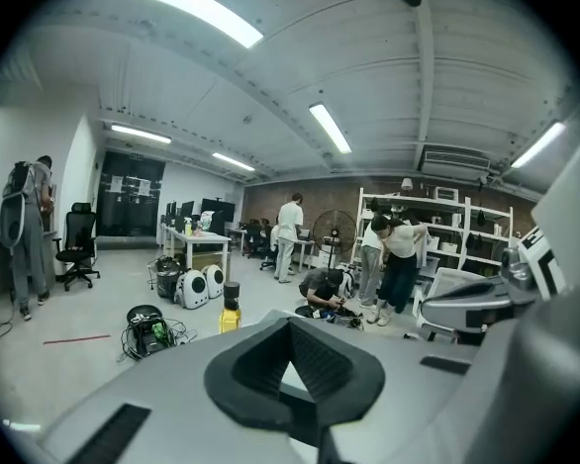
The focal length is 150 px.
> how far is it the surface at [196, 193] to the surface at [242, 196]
~177.9 centimetres
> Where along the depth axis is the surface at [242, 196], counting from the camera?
I'd say 564.4 centimetres.
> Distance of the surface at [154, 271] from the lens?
About 136.1 centimetres from the camera.
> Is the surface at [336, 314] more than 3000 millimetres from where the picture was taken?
no
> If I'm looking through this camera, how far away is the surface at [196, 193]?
Roughly 433.7 centimetres.
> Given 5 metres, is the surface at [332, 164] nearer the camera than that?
yes
